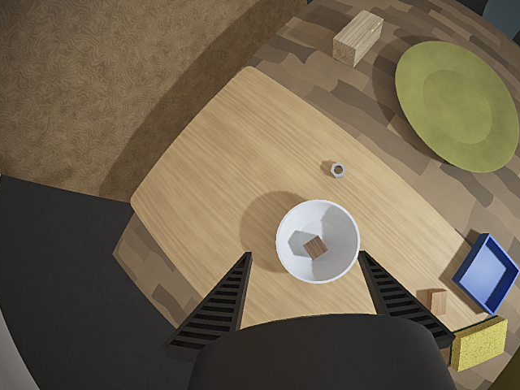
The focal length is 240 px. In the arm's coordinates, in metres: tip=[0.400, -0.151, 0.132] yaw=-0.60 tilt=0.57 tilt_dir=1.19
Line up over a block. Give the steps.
Block: pixel (315, 248)
Spot straight below the gripper: (314, 243)
Offset right in the image ~ 0.001 m
Offset up in the image ~ -0.007 m
Image right, in the arm's axes = (cos(yaw), sin(yaw)) = (cos(-0.60), sin(-0.60)) = (0.825, -0.565)
Image up, in the arm's axes = (-sin(yaw), cos(yaw)) = (0.565, 0.825)
Move = offset right * image right + offset up * image up = 0.001 * (0.825, -0.565) + (-0.007) * (0.565, 0.825) = (-0.003, -0.006) m
Goal = tip + move = (0.400, -0.151) + (-0.003, -0.006) = (0.397, -0.157) m
Length of the move = sqrt((-0.003)**2 + (-0.006)**2) = 0.007 m
Lined up before the move (within 0.02 m)? 0.007 < 0.02, so yes
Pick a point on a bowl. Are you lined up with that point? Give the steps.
Bowl: pixel (330, 231)
Spot straight below the gripper: (314, 243)
Offset right in the image ~ 0.021 m
Offset up in the image ~ 0.014 m
Image right, in the arm's axes = (cos(yaw), sin(yaw)) = (cos(-0.60), sin(-0.60)) = (0.825, -0.565)
Image up, in the arm's axes = (-sin(yaw), cos(yaw)) = (0.565, 0.825)
Move = offset right * image right + offset up * image up = 0.021 * (0.825, -0.565) + 0.014 * (0.565, 0.825) = (0.025, 0.000) m
Goal = tip + move = (0.400, -0.151) + (0.025, 0.000) = (0.425, -0.151) m
Length of the move = sqrt(0.025**2 + 0.000**2) = 0.025 m
Lined up (within 0.02 m)? 0.025 >= 0.02, so no
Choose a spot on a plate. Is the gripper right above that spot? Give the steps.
Plate: pixel (457, 106)
Spot straight below the gripper: (314, 243)
Offset right in the image ~ 0.251 m
Offset up in the image ~ 0.210 m
Image right, in the arm's axes = (cos(yaw), sin(yaw)) = (cos(-0.60), sin(-0.60)) = (0.825, -0.565)
Image up, in the arm's axes = (-sin(yaw), cos(yaw)) = (0.565, 0.825)
Move = offset right * image right + offset up * image up = 0.251 * (0.825, -0.565) + 0.210 * (0.565, 0.825) = (0.326, 0.031) m
Goal = tip + move = (0.400, -0.151) + (0.326, 0.031) = (0.726, -0.120) m
Length of the move = sqrt(0.326**2 + 0.031**2) = 0.327 m
Lined up (within 0.02 m)? 0.327 >= 0.02, so no
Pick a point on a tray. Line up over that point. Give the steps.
Tray: pixel (487, 274)
Spot straight below the gripper: (314, 243)
Offset right in the image ~ 0.275 m
Offset up in the image ~ -0.066 m
Image right, in the arm's axes = (cos(yaw), sin(yaw)) = (cos(-0.60), sin(-0.60)) = (0.825, -0.565)
Image up, in the arm's axes = (-sin(yaw), cos(yaw)) = (0.565, 0.825)
Move = offset right * image right + offset up * image up = 0.275 * (0.825, -0.565) + (-0.066) * (0.565, 0.825) = (0.190, -0.210) m
Goal = tip + move = (0.400, -0.151) + (0.190, -0.210) = (0.590, -0.361) m
Length of the move = sqrt(0.190**2 + (-0.210)**2) = 0.283 m
Lined up before the move (within 0.02 m)? 0.283 >= 0.02, so no
